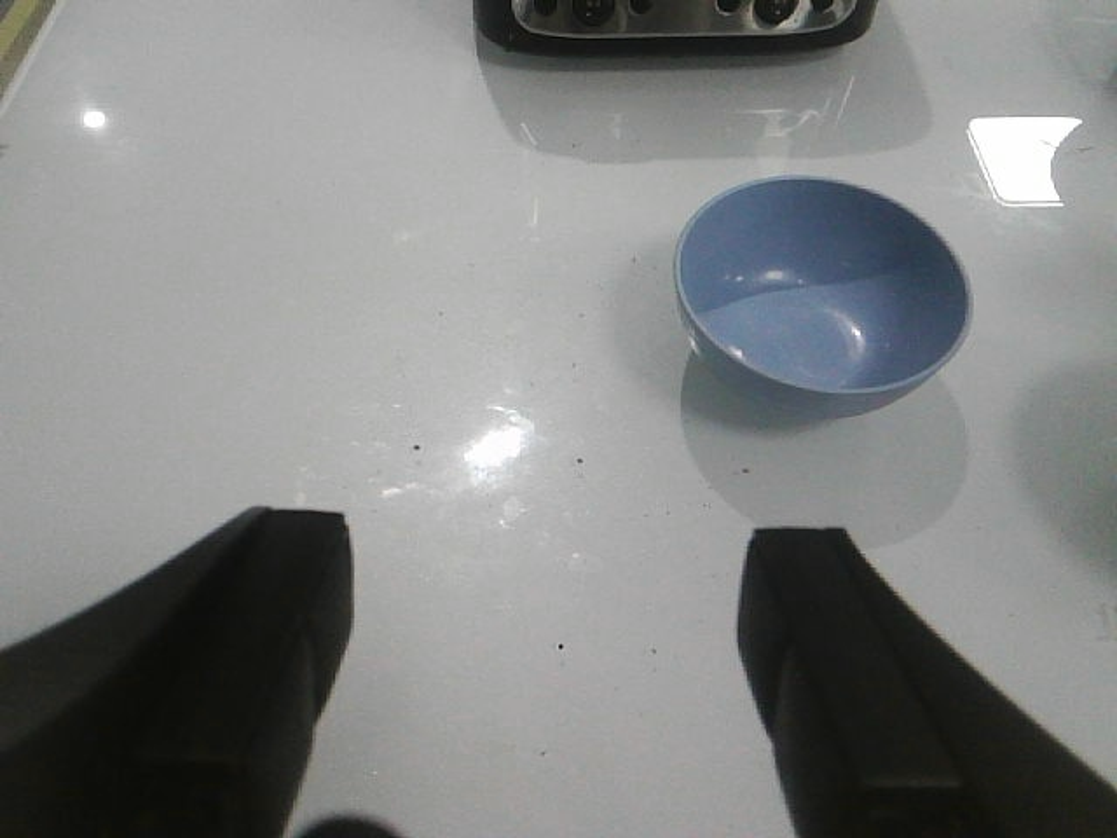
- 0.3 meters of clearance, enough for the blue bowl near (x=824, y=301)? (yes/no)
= Yes
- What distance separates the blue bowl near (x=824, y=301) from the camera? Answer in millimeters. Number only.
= 451
